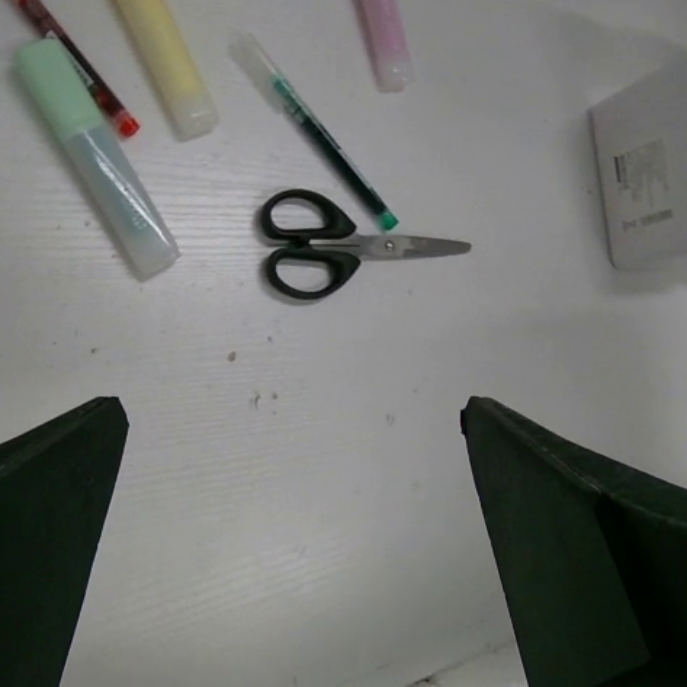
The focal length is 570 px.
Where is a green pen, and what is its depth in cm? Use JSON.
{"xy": [256, 61], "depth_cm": 33.1}
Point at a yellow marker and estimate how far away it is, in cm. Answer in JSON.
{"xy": [145, 12], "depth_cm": 29.1}
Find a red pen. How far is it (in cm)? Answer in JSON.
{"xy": [37, 12], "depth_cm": 27.1}
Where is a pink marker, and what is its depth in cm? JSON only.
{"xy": [394, 68], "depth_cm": 36.9}
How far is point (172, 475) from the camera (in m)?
0.286
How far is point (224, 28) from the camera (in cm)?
32.3
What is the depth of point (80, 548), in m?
0.122
